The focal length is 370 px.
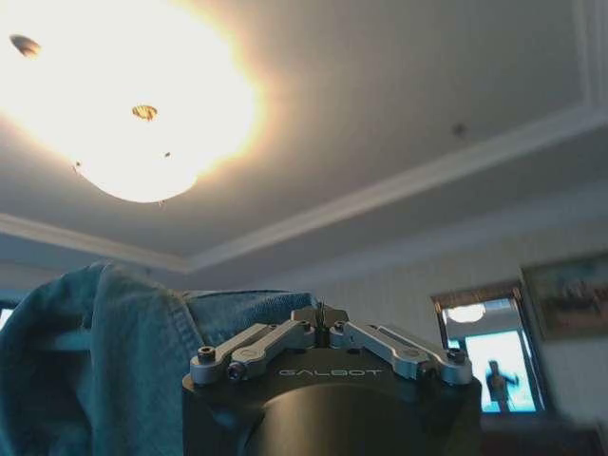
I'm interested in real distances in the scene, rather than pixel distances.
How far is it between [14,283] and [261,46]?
364.5 cm

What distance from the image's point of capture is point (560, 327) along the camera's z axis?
9.018 feet

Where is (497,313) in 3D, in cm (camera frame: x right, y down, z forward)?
(161.6, 67.6, 301.6)

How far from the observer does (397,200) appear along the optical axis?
2873mm

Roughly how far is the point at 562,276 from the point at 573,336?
0.44 m

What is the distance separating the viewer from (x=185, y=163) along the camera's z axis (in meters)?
1.83

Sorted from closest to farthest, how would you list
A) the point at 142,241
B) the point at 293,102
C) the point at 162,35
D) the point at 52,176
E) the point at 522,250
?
the point at 162,35 < the point at 293,102 < the point at 52,176 < the point at 522,250 < the point at 142,241

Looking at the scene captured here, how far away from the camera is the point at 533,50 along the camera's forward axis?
1.77 metres

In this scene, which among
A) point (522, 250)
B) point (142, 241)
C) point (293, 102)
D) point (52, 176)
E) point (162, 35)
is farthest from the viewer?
point (142, 241)

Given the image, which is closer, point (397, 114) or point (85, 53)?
point (85, 53)

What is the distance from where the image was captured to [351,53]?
1733mm

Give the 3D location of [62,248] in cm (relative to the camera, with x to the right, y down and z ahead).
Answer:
(-219.6, 16.8, 341.6)

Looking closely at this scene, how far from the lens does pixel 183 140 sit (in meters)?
2.25

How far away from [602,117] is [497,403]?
2.13 m

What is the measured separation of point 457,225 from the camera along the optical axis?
132.74 inches

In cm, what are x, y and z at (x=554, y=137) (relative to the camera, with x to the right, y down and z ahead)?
(154.5, -56.5, 223.2)

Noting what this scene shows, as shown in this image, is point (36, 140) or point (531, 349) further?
point (531, 349)

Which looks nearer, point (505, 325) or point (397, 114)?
point (397, 114)

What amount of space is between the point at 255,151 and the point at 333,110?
599 millimetres

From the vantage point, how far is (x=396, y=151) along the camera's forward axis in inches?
97.83

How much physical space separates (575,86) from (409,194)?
1.14 metres

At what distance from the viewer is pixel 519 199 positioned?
295.2 centimetres

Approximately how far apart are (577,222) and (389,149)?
1682 mm
